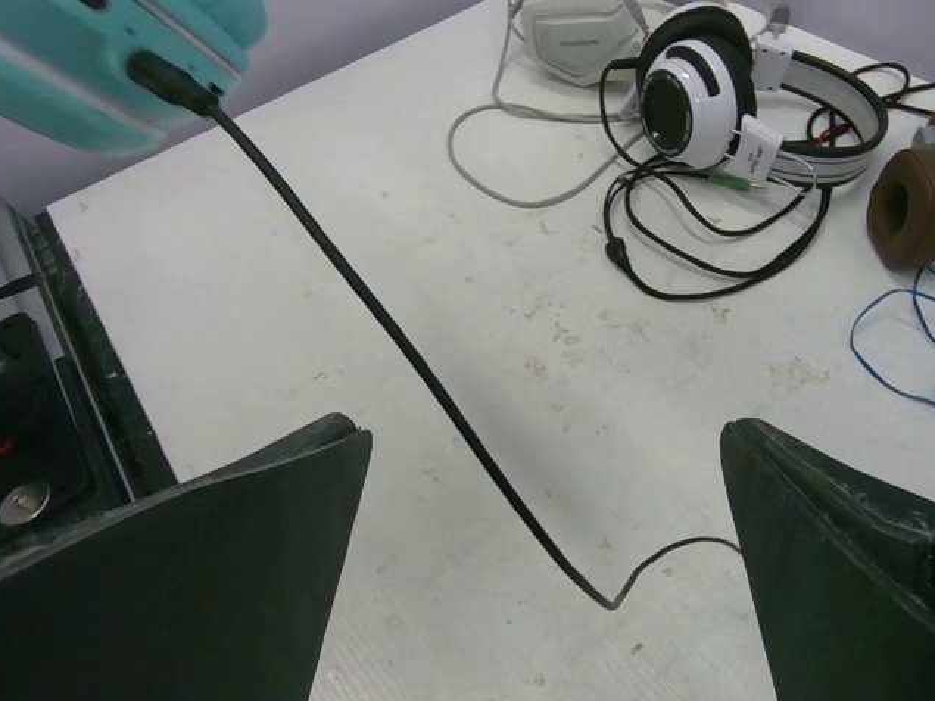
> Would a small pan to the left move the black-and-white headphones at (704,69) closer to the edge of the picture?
yes
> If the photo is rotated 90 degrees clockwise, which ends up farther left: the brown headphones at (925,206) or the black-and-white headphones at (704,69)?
the brown headphones
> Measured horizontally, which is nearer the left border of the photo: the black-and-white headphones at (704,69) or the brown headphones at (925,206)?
the black-and-white headphones
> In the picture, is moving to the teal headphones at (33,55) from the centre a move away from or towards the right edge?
away from
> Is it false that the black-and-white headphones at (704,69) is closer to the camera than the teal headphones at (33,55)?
yes
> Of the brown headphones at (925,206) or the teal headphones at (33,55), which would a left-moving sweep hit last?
the teal headphones
